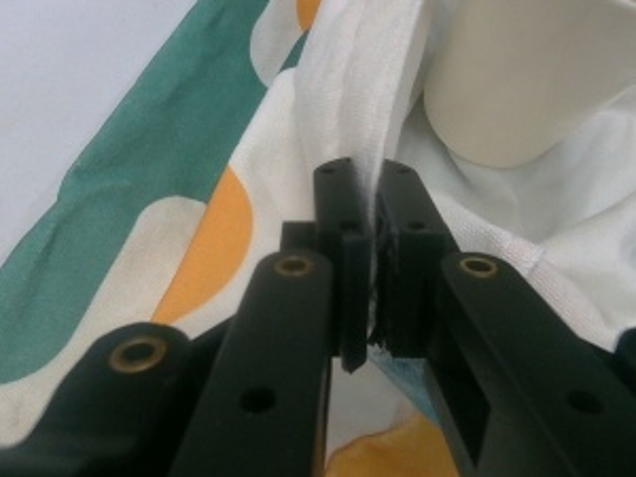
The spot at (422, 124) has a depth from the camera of 0.206 meters.
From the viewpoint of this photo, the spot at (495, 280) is 0.075 meters away.
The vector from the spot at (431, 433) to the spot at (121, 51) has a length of 0.206 meters.
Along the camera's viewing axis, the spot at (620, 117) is 0.208 meters out.
